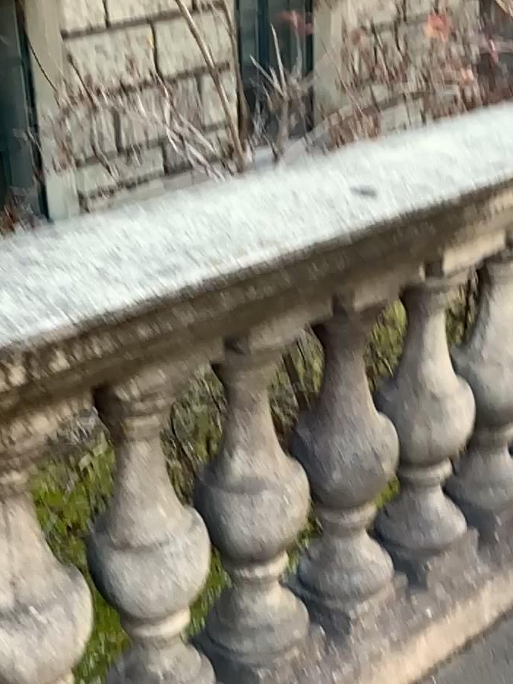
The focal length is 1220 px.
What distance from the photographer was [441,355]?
243cm

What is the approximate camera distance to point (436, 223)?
2087mm

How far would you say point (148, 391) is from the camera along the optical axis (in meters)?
1.78

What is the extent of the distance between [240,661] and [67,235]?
83cm

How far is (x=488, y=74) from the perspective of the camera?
3.41m

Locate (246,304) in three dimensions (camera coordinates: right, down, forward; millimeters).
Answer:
(-15, -53, 1750)

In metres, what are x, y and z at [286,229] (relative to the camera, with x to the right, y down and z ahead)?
(0.04, -0.16, 1.80)

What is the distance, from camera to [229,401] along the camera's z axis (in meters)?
1.99

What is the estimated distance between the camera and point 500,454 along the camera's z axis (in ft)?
8.90

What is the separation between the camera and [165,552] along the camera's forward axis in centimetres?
188

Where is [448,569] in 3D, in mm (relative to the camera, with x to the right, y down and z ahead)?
(398, 472, 2519)

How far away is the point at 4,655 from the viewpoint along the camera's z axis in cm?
167

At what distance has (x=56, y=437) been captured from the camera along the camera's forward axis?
1.65m
